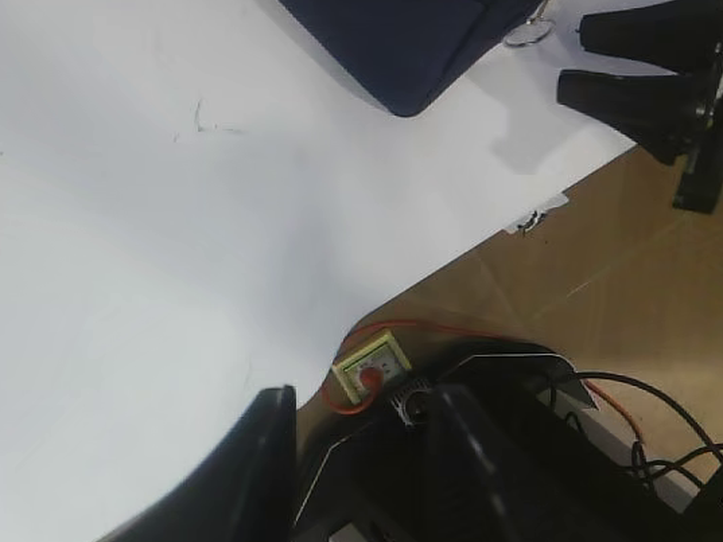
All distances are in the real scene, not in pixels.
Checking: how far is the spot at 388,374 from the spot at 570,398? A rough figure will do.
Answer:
They're about 30 centimetres apart.
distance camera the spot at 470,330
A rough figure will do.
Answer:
It's 120 centimetres away.
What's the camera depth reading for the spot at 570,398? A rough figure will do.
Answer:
Somewhere near 107 centimetres.
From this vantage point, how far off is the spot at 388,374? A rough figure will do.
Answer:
Maybe 114 centimetres.
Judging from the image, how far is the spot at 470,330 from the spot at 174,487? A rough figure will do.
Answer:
Close to 88 centimetres.
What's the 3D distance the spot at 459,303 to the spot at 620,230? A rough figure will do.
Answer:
roughly 36 centimetres
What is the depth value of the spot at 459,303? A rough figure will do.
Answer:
Roughly 120 centimetres from the viewpoint.
